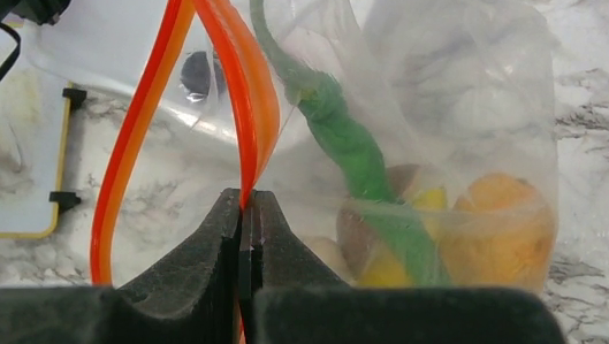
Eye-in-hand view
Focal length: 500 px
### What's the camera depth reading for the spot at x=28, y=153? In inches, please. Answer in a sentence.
The spot at x=28, y=153 has a depth from the camera of 24.0 inches.

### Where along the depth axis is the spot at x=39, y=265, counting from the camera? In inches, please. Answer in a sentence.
The depth of the spot at x=39, y=265 is 24.5 inches.

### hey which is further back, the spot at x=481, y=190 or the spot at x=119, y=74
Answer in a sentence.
Of the two, the spot at x=481, y=190 and the spot at x=119, y=74, the farther is the spot at x=119, y=74.

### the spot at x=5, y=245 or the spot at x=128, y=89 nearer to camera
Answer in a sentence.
The spot at x=5, y=245 and the spot at x=128, y=89 differ in depth, and the closer of them is the spot at x=128, y=89.

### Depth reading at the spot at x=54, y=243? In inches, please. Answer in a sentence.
The spot at x=54, y=243 is at a depth of 24.5 inches.

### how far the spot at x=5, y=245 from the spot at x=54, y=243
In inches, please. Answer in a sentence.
The real-world distance between the spot at x=5, y=245 and the spot at x=54, y=243 is approximately 3.9 inches.

